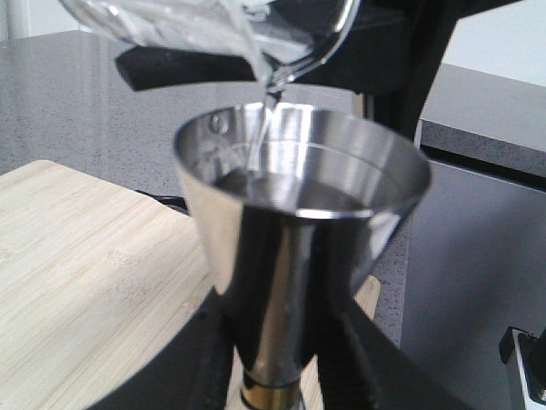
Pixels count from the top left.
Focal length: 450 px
1. Estimate depth: the point at column 193, row 49. Answer in a sentence.
The distance from the camera to the point at column 193, row 49 comes out to 0.101 m.
2. Estimate how far from the lens the jigger at pixel column 298, row 225 is. Answer in a sentence.
The jigger at pixel column 298, row 225 appears at a camera distance of 0.061 m.
3. Estimate the camera's range to the point at column 124, row 225. Answer in a sentence.
The range from the camera to the point at column 124, row 225 is 0.306 m.
4. How far back from the lens is the point at column 440, row 147? Answer in a sentence.
The camera is separated from the point at column 440, row 147 by 0.680 m.
5. Give me the depth of the point at column 103, row 255. Answer in a sentence.
In camera coordinates, the point at column 103, row 255 has a depth of 0.276 m.
6. How far back from the lens is the point at column 307, row 306? Answer in a sentence.
From the lens, the point at column 307, row 306 is about 0.077 m away.
7. Work out how far the point at column 278, row 250 is from the camera's viewpoint. Answer in a sentence.
Judging by eye, the point at column 278, row 250 is 0.065 m from the camera.
